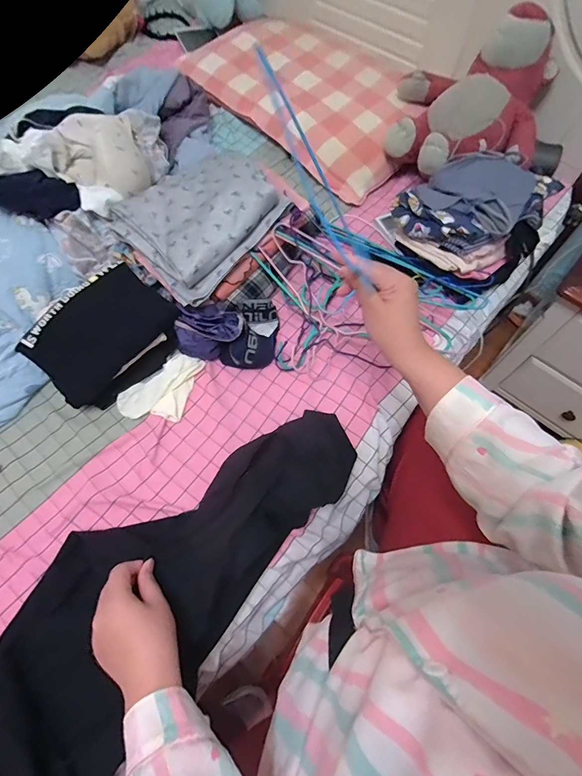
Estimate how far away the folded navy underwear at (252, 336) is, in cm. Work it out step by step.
Edges: (248, 300), (248, 369)
Real size: about 13.1 cm
Size in the image = 369 - 300 = 69 px
Focal length: about 380 px
Depth = focal length * real size / size in the image = 380 * 13.1 / 69 = 72.1 cm
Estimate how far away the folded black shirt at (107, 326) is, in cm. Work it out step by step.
Edges: (54, 386), (153, 288)
Real size: about 24.7 cm
Size in the image = sqrt((153 - 54)^2 + (386 - 288)^2) = 139 px
Depth = focal length * real size / size in the image = 380 * 24.7 / 139 = 67.5 cm
